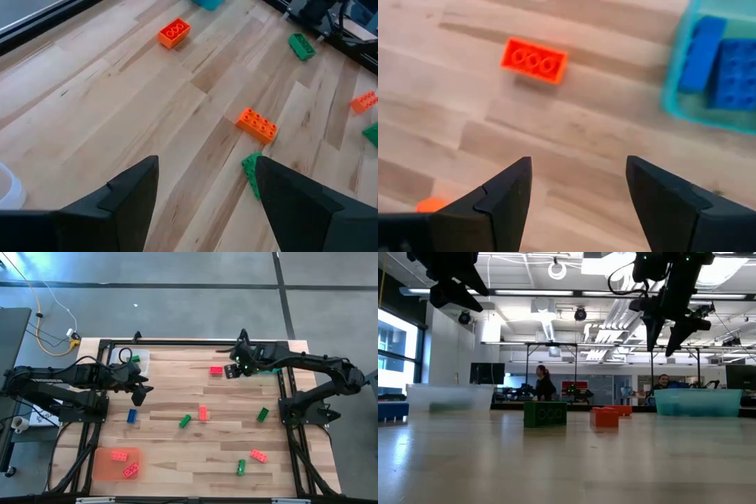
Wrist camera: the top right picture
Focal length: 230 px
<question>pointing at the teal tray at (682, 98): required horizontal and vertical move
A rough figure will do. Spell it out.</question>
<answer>right twelve centimetres; up zero centimetres</answer>
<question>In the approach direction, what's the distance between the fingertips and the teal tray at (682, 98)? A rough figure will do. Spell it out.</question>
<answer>fourteen centimetres</answer>
